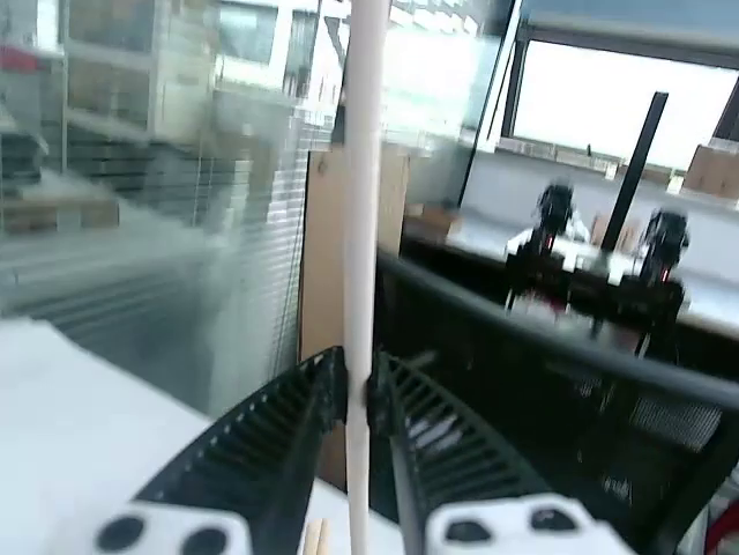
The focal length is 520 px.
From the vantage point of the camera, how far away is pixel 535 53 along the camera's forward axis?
78.98 inches

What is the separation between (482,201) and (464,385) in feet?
5.443

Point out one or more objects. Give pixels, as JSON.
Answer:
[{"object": "chopstick", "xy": [364, 174]}]

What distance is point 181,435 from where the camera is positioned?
51.2 cm

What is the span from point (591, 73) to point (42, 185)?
1.881 m

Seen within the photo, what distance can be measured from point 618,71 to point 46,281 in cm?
194.6

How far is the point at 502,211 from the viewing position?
7.196 feet

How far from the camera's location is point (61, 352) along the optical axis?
0.601m

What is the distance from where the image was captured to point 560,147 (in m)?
2.048

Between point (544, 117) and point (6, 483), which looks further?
point (544, 117)

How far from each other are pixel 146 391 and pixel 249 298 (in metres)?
0.517

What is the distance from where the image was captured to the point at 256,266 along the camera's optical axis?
3.507ft

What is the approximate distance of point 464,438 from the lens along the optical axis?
0.314 ft

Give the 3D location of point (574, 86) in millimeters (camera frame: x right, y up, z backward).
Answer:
(740, 725, -1982)

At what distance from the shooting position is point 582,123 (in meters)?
2.000

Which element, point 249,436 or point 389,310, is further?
point 389,310

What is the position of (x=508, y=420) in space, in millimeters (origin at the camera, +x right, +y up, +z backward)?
(159, -175, -640)

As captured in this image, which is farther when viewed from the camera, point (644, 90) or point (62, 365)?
point (644, 90)
